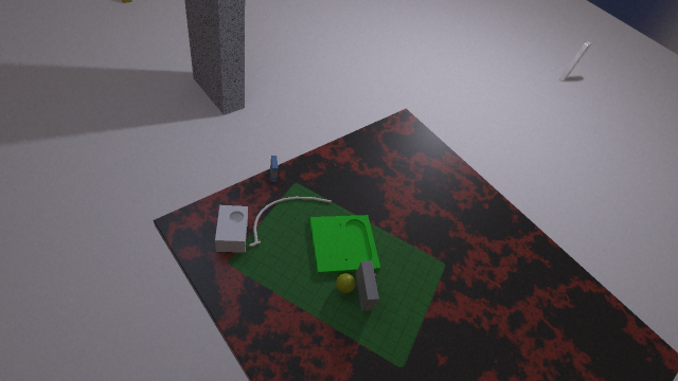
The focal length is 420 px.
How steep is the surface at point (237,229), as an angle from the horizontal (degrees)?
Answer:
0
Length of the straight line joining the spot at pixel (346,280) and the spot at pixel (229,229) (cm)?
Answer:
28.9
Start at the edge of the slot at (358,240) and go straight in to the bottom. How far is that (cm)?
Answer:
0.7
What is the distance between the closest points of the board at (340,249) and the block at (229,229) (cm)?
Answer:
15.3
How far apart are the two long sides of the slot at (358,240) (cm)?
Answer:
5.3
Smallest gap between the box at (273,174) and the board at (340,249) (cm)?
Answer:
14.4
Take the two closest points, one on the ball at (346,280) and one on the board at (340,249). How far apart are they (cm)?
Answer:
1.7
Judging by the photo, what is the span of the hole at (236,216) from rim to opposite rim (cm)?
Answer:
3.2
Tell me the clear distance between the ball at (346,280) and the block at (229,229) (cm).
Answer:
22.2
